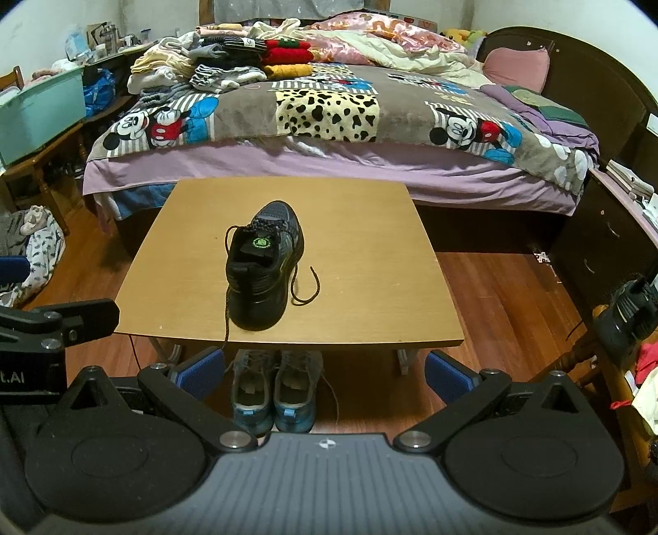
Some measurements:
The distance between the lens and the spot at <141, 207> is 82.6 cm.
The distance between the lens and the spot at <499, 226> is 104.2 cm.
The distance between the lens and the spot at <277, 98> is 73.0 cm.
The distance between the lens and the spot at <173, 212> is 66.2 cm.
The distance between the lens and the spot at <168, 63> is 66.4 cm.
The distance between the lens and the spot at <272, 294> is 45.8 cm.
